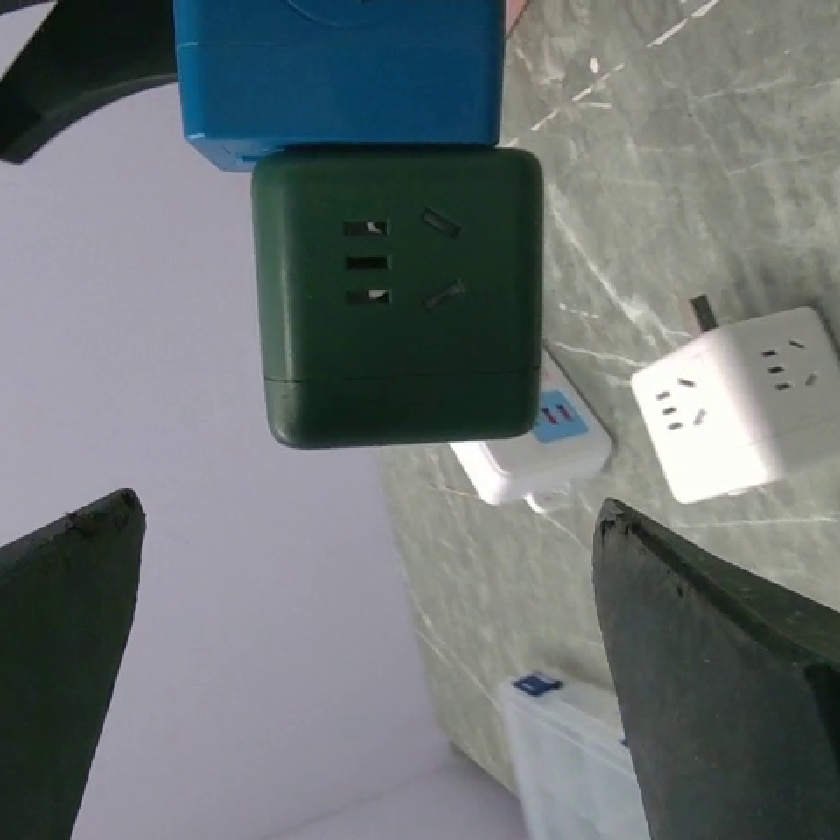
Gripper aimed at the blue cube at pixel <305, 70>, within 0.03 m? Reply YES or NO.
NO.
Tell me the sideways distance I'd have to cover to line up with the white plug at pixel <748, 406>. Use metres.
0.127 m right.
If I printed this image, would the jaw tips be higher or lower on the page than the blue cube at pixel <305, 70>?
Lower.
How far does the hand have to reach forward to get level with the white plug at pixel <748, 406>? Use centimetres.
9.1 cm.
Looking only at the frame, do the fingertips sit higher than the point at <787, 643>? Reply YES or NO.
YES.
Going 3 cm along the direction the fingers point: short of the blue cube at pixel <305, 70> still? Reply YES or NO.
YES.
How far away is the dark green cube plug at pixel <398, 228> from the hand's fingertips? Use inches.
2.2 in.
